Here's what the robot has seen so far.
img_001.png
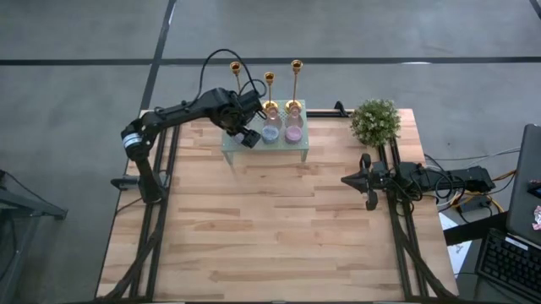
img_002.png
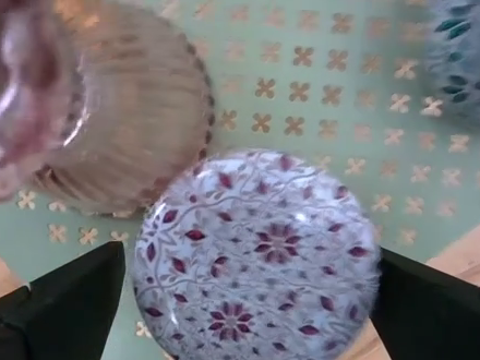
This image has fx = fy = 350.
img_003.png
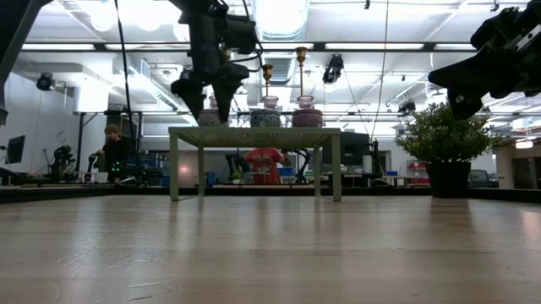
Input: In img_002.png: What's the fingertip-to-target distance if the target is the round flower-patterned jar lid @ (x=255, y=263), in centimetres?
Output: 2.5 cm
